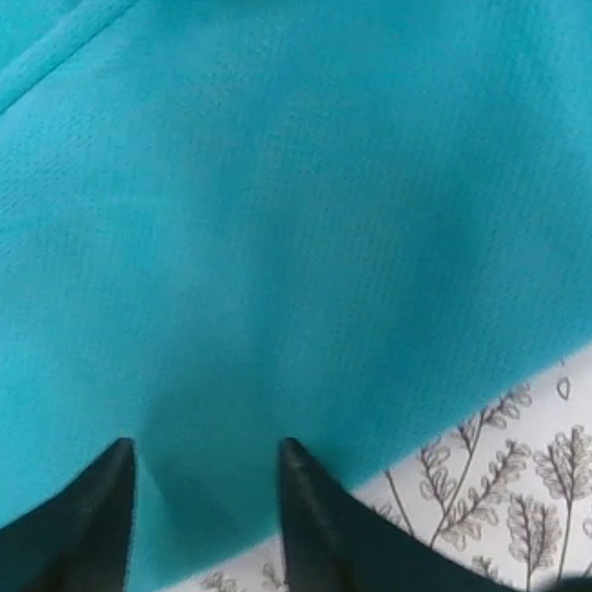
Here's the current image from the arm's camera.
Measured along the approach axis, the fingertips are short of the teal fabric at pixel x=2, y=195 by 1.6 inches.
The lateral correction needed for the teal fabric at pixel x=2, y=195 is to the left.
